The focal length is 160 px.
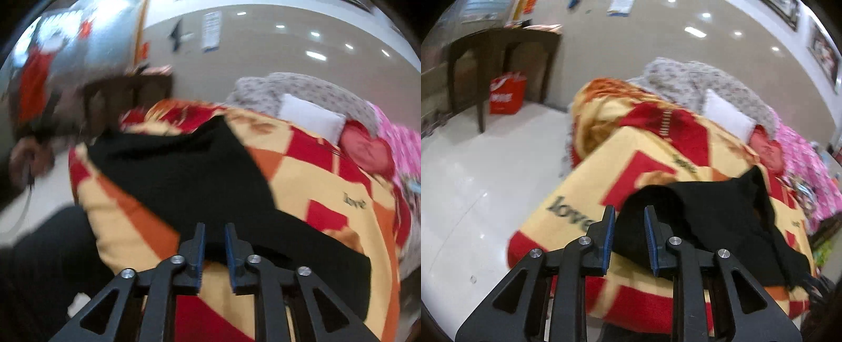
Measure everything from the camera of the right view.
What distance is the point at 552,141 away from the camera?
1.087m

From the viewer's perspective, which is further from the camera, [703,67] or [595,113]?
[703,67]

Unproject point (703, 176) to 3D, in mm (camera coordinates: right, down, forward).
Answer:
(160, 10, 323)

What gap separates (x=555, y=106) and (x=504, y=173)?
104.8 cm

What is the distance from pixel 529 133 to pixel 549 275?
128.7cm

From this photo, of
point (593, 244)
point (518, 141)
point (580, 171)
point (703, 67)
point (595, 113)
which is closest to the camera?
point (593, 244)

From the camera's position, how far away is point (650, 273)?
143 millimetres

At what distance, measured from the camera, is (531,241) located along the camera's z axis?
12.4 centimetres

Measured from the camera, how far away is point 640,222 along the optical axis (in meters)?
0.160

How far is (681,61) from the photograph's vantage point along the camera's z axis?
1.059m

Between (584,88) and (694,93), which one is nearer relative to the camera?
(584,88)

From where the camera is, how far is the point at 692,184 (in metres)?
0.234

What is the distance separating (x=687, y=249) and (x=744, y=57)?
1.635 metres

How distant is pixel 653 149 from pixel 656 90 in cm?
77.3

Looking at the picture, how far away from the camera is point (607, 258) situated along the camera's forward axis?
0.236ft

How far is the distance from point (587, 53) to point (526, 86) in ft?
2.528

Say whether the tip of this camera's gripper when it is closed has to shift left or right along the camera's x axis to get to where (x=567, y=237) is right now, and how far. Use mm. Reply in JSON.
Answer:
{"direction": "left", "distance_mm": 61}

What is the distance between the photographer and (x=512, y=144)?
91.0cm

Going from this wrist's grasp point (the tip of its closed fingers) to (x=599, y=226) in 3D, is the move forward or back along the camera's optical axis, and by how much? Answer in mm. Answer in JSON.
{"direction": "back", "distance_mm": 38}

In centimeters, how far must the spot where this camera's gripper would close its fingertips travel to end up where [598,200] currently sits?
7.2

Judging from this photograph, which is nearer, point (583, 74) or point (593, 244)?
point (593, 244)

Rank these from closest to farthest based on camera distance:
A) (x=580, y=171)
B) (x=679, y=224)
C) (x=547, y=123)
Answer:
(x=679, y=224) < (x=580, y=171) < (x=547, y=123)

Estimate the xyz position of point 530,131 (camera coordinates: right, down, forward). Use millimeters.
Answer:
(-772, -314, 1073)

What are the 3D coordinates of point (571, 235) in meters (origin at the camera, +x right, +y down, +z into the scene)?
(-0.058, 0.064, 0.146)

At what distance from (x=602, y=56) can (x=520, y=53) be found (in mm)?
1004

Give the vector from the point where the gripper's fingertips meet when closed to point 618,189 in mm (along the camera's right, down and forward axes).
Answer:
(-14, -11, 87)

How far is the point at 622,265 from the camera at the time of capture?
5.53 inches
